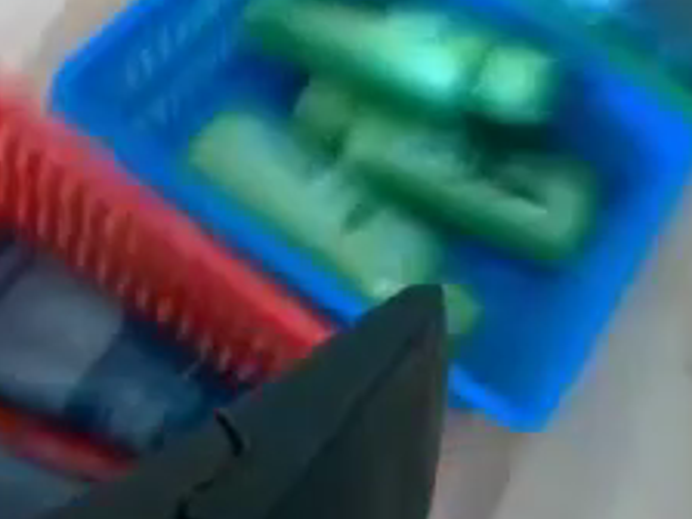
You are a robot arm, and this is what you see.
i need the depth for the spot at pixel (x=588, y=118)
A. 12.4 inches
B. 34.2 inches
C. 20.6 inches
A. 12.4 inches
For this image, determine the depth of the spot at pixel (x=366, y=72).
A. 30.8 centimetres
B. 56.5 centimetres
A. 30.8 centimetres
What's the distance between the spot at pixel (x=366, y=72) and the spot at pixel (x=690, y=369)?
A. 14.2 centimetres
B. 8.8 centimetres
A. 14.2 centimetres
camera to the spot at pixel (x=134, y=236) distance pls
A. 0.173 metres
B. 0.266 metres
B. 0.266 metres
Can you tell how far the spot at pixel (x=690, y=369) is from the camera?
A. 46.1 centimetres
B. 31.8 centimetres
B. 31.8 centimetres
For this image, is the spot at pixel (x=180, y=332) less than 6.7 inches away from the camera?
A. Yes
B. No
B. No
